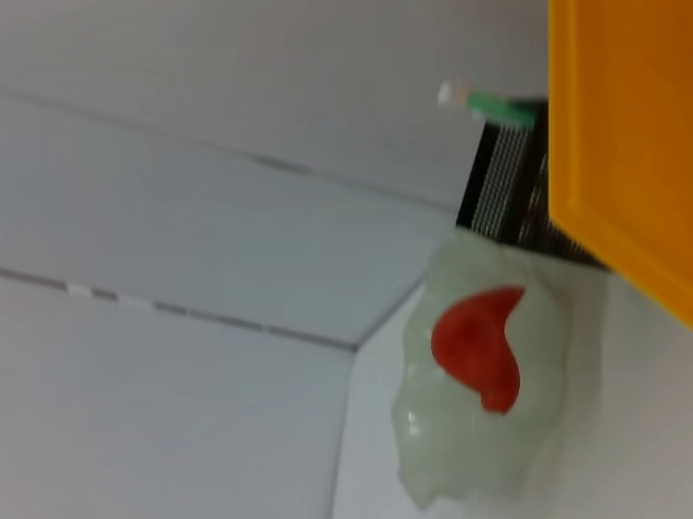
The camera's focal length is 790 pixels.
distance from camera to pixel [442, 150]: 63 centimeters
farther one between pixel [96, 127] and pixel [566, 439]: pixel [96, 127]
pixel [243, 260] ↔ pixel [442, 150] distance: 30 centimeters
pixel [359, 350] distance from viewpoint: 103 centimeters
pixel [8, 243] ↔ pixel [359, 350] distance: 44 centimeters
